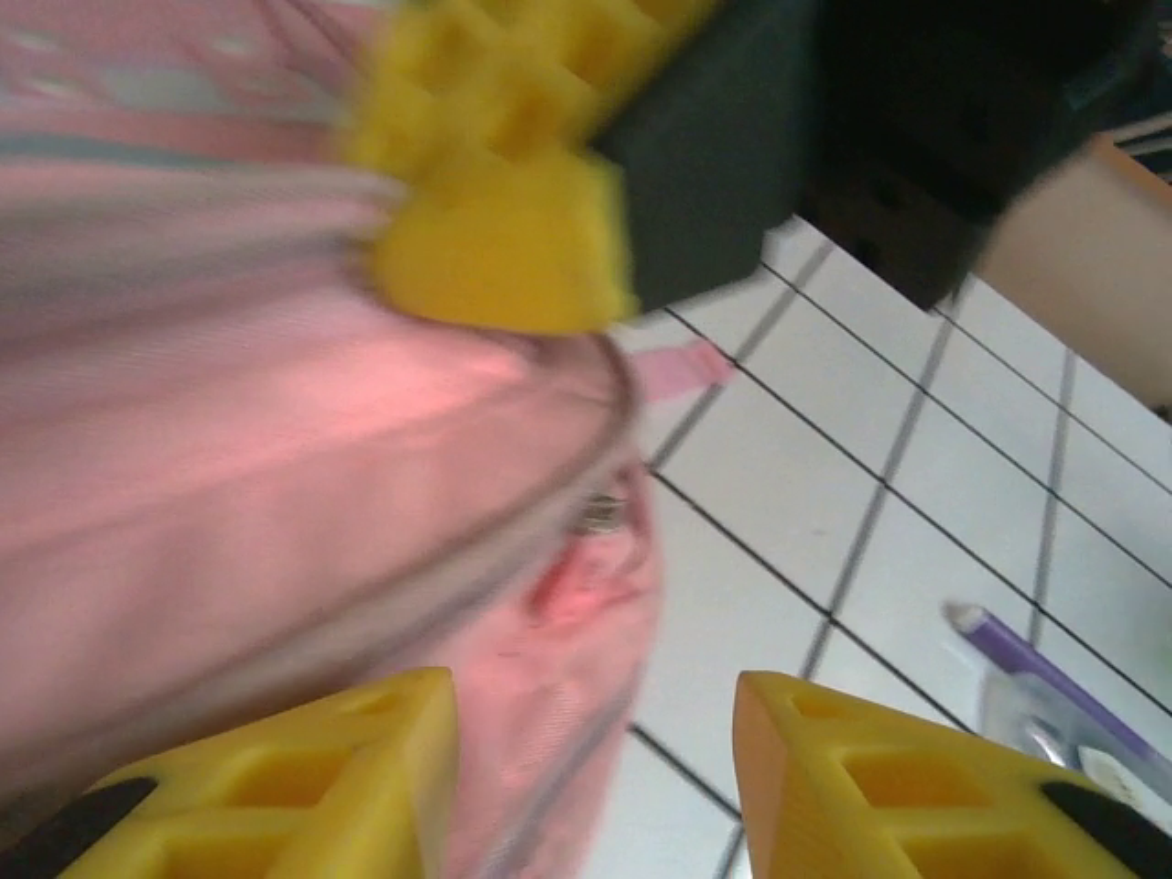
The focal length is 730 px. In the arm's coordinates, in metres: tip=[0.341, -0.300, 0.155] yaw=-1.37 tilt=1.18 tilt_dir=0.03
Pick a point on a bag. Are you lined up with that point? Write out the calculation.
Bag: pixel (286, 493)
Spot straight below the gripper: (387, 873)
Error right in the image ≈ -0.043 m
Error up in the image ≈ 0.027 m
Image right, in the arm's axes = (cos(yaw), sin(yaw)) = (cos(-1.37), sin(-1.37)) = (0.199, -0.980)
Image up, in the arm's axes = (-sin(yaw), cos(yaw)) = (0.980, 0.199)
Move = error right × image right + error up × image up = -0.043 × (0.199, -0.980) + 0.027 × (0.980, 0.199) = (0.018, 0.048) m
Target = tip + move = (0.341, -0.300) + (0.018, 0.048) = (0.359, -0.252) m
Length of the move = √(0.018² + 0.048²) = 0.051 m
Lined up (within 0.02 m)? 0.051 ≥ 0.02, so no
